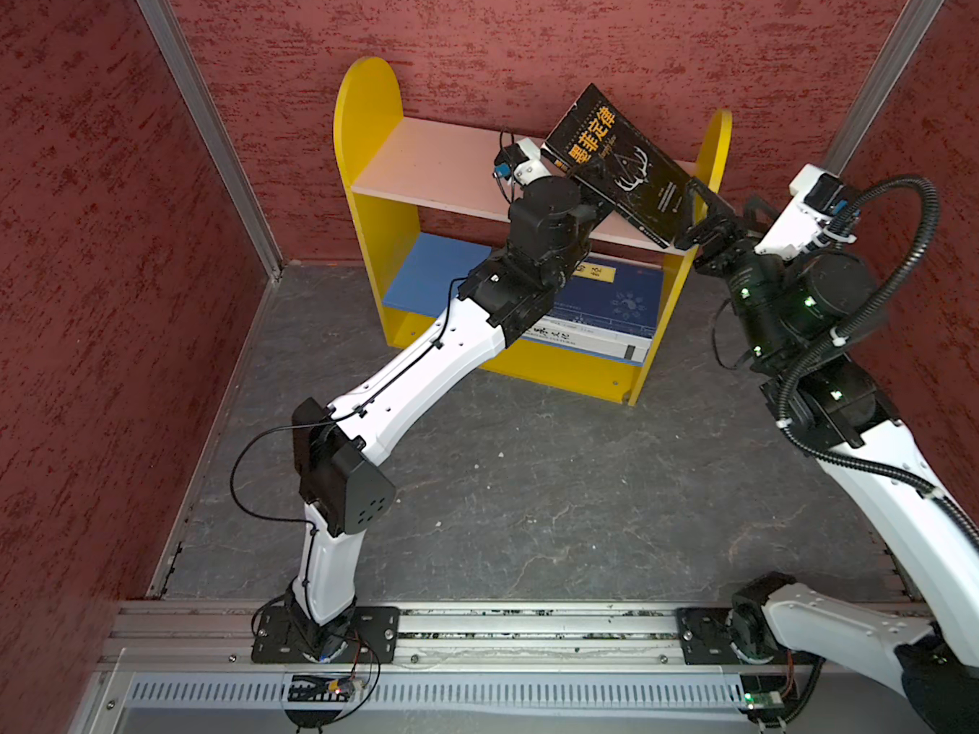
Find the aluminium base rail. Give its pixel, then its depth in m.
(533, 660), 0.743 m
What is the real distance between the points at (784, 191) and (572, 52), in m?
0.575
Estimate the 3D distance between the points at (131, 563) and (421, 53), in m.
0.932
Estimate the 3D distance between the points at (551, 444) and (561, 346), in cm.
18.3
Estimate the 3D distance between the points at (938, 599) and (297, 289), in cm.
117.5
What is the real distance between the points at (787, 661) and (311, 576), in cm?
65.9
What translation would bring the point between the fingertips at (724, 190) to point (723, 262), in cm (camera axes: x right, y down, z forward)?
-2.4, 8.7, -5.2
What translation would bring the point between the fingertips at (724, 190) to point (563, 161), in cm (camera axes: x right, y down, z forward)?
-17.5, -5.5, 7.2
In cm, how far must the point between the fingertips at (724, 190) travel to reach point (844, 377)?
24.0
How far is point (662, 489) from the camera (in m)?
0.900
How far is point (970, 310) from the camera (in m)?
0.764
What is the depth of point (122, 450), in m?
0.770
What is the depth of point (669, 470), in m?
0.929
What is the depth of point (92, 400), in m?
0.716
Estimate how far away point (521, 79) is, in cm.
92.8
